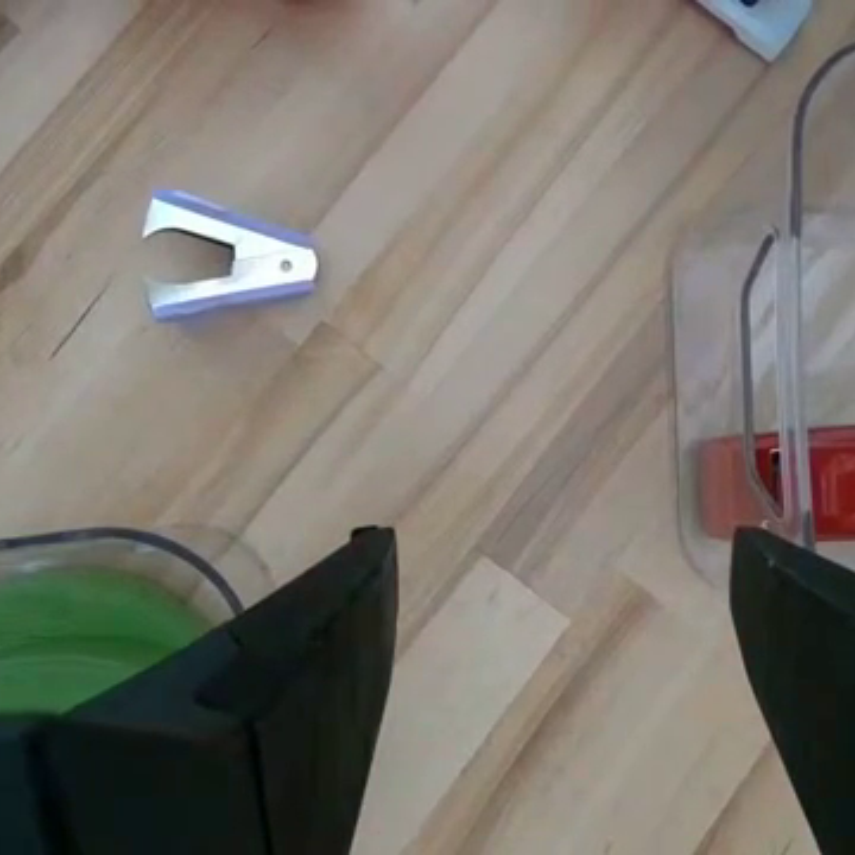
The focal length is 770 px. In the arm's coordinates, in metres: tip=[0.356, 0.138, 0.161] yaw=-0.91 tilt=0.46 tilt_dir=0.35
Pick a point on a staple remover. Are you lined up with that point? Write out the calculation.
Staple remover: pixel (269, 262)
Spot straight below the gripper: (458, 531)
Error right in the image ≈ -0.065 m
Error up in the image ≈ 0.090 m
Image right, in the arm's axes = (cos(yaw), sin(yaw)) = (cos(-0.91), sin(-0.91)) = (0.614, -0.790)
Image up, in the arm's axes = (-sin(yaw), cos(yaw)) = (0.790, 0.614)
Move = error right · image right + error up · image up = -0.065 · (0.614, -0.790) + 0.090 · (0.790, 0.614) = (0.031, 0.107) m
New position = tip + move = (0.356, 0.138) + (0.031, 0.107) = (0.387, 0.245) m
Length of the move = √(0.031² + 0.107²) = 0.111 m
Lined up (within 0.02 m)? 0.111 ≥ 0.02, so no
